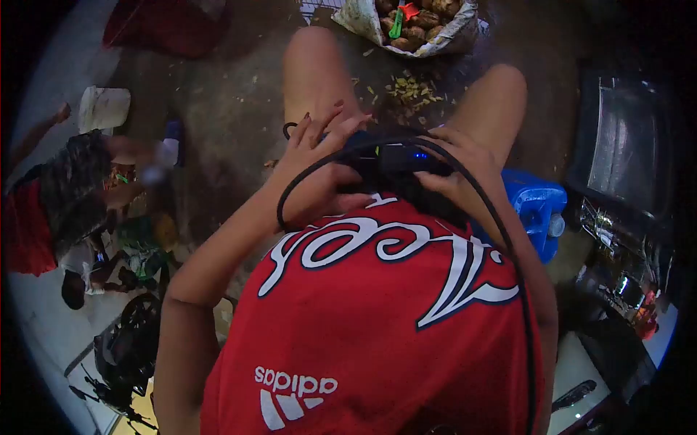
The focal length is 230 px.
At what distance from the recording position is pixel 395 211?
0.224m

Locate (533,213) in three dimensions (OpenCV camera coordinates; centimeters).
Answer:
(55.7, -0.7, 49.7)

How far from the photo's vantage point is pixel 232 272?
0.224m

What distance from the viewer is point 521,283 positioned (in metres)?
0.137

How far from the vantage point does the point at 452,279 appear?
0.142 meters

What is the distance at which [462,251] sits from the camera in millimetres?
164

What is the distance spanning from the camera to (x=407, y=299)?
13.2 centimetres

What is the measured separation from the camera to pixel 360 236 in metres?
0.169

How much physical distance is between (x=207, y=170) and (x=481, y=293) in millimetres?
1124

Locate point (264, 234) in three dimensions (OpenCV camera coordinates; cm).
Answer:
(-9.0, 2.0, 23.2)

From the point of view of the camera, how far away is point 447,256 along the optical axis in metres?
0.158

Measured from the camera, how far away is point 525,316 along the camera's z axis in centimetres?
12.1

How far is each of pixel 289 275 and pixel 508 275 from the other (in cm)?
16.9

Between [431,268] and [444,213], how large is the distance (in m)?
0.159

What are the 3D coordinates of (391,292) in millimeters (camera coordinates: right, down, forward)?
(28, 48, 133)
